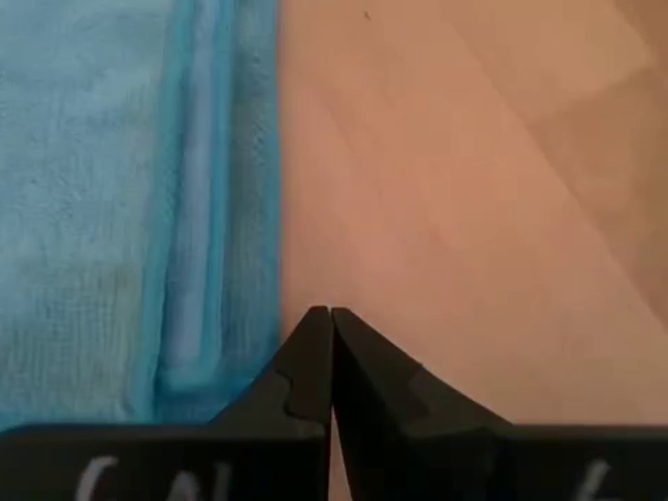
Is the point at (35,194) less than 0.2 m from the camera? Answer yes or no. Yes
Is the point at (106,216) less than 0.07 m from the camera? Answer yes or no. No
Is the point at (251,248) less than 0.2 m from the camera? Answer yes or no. Yes
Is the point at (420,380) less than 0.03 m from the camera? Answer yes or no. No
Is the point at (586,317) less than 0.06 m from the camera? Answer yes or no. No
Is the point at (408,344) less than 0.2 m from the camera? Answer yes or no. Yes
